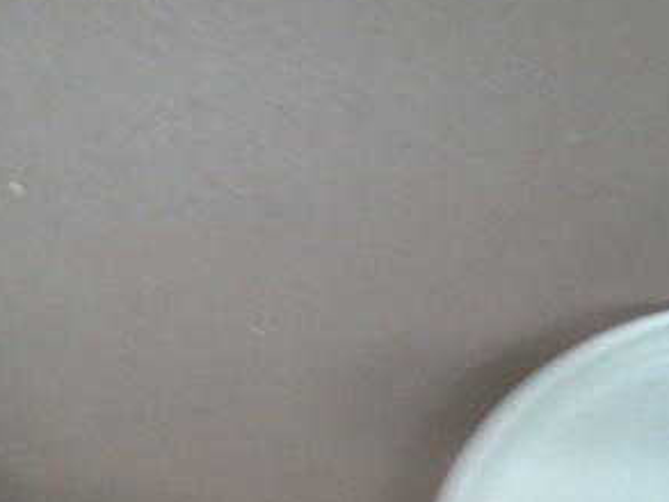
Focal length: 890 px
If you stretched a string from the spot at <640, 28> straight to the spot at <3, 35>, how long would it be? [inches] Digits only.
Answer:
8.6
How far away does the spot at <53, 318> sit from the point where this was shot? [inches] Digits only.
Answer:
12.8
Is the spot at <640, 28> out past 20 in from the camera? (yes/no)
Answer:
no
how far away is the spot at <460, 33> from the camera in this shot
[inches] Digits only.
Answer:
11.9
